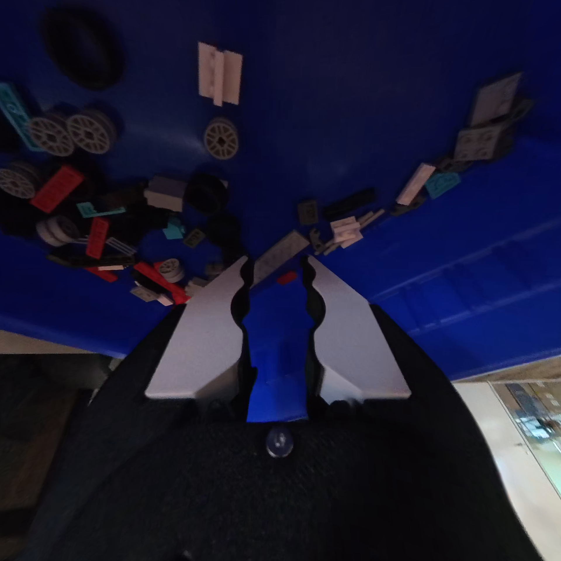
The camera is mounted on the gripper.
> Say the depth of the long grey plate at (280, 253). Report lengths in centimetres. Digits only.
16.8
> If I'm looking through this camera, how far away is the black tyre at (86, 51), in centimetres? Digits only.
8.5
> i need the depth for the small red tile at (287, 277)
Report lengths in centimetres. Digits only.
18.7
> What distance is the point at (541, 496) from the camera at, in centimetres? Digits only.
303.1
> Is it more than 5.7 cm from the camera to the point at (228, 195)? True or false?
True
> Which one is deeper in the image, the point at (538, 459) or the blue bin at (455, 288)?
point at (538, 459)
